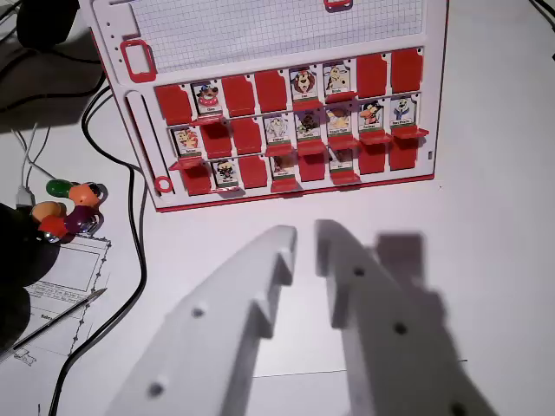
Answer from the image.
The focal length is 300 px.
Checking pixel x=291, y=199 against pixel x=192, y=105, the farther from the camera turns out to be pixel x=291, y=199.
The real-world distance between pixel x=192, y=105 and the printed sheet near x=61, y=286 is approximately 245 millimetres.
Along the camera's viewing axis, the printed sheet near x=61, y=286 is 328 millimetres out.
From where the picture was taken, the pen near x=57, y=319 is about 316 millimetres away.
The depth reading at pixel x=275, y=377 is 277 millimetres.
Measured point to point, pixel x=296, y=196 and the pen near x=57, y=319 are 284 millimetres apart.
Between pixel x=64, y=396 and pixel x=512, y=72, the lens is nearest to pixel x=64, y=396.
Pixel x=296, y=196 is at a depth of 334 millimetres.
